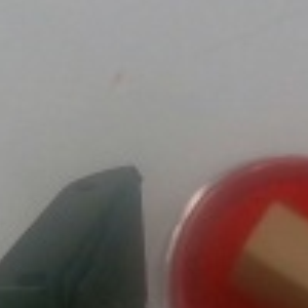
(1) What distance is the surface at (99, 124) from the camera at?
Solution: about 19.8 cm
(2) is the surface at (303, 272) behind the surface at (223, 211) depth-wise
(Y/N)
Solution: N
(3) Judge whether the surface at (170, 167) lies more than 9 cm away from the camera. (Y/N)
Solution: Y
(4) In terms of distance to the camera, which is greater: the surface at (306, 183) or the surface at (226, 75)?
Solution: the surface at (226, 75)
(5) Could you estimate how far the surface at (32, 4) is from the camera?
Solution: about 21.7 cm
